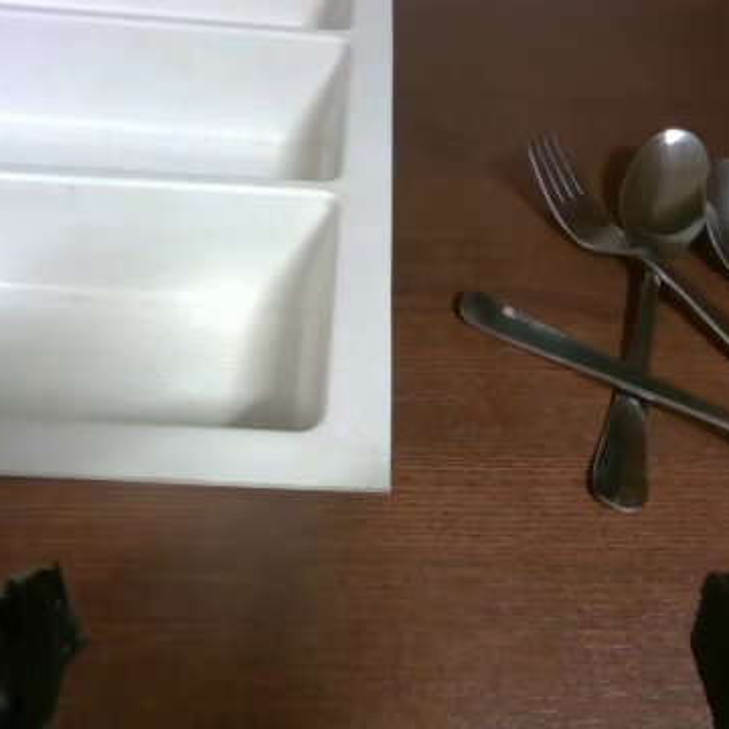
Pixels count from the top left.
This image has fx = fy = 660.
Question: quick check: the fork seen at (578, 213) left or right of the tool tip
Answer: right

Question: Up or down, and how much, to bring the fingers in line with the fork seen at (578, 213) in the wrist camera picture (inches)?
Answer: 0.3 in up

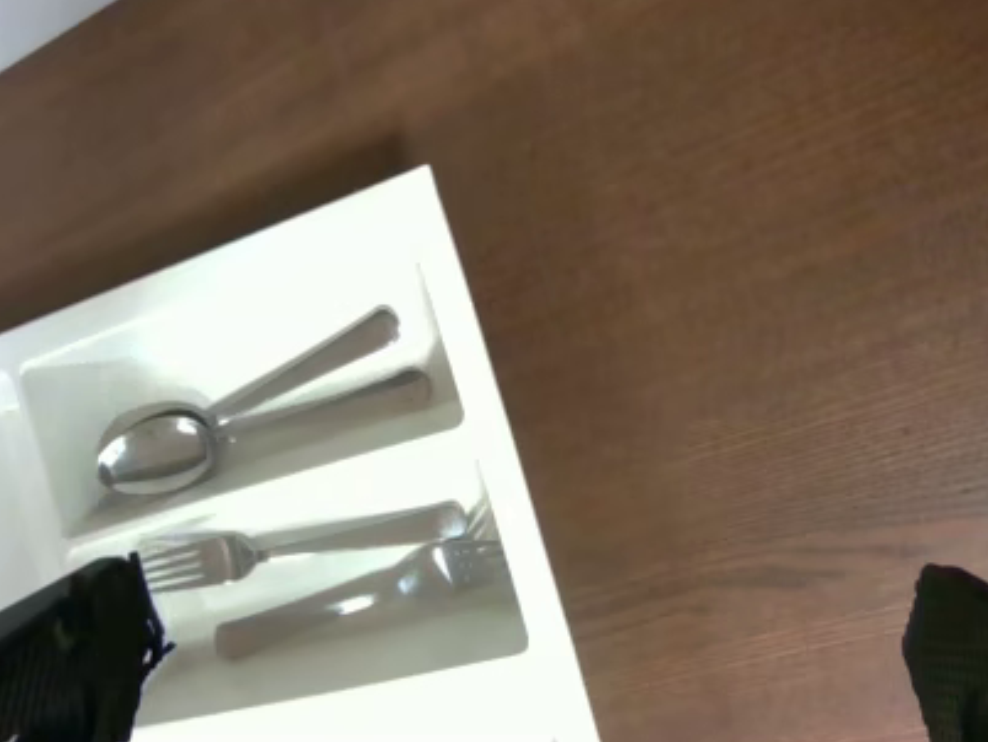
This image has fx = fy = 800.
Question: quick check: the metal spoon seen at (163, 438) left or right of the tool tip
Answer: left

